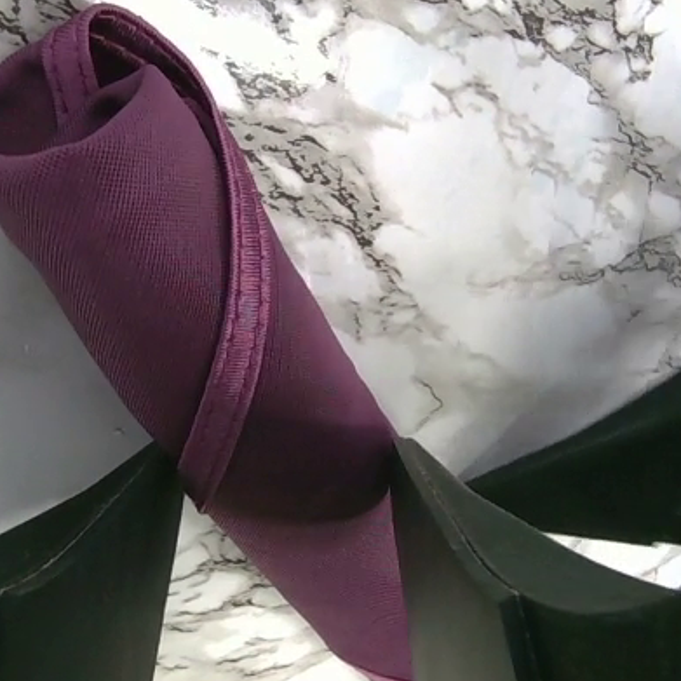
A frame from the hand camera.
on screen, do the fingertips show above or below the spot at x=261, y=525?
above

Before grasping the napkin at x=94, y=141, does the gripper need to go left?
yes

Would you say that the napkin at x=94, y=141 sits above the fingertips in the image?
yes

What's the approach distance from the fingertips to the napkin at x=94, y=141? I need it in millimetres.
approx. 6 millimetres

